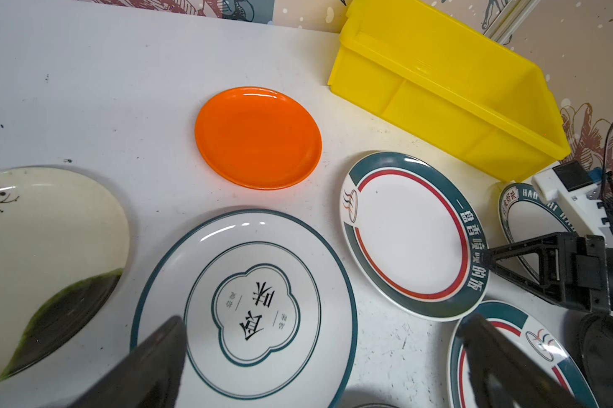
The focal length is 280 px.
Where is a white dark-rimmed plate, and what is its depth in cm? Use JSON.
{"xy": [251, 279], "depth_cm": 26.5}
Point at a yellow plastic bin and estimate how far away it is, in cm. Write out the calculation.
Position in the image: (485, 112)
Edge pixels: (343, 28), (569, 147)
Size in the image = sqrt((569 - 343)^2 + (147 - 28)^2) = 255 px
Actual size ≈ 36.4 cm
Distance from the camera = focal length * actual size / size in the image = 280 * 36.4 / 255 = 40.0 cm
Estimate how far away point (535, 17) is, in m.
0.647
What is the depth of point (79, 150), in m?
0.281
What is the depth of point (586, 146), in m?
0.582
